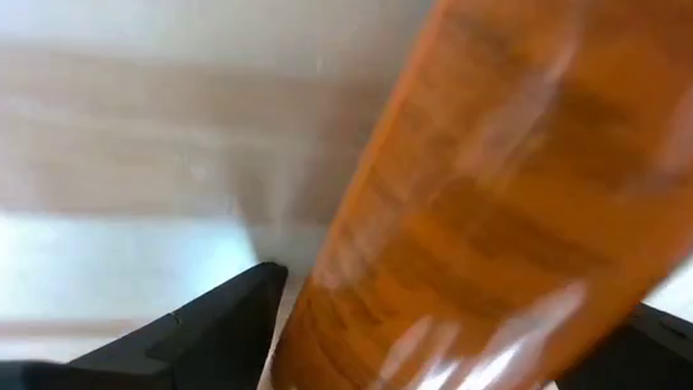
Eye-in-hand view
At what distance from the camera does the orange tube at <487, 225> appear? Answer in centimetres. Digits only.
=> 6.1
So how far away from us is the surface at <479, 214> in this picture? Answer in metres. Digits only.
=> 0.061
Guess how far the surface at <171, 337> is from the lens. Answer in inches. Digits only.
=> 2.5
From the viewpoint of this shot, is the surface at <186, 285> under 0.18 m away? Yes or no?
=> Yes
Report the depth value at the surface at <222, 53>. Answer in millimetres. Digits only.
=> 69
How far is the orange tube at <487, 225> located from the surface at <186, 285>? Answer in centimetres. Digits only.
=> 7.2
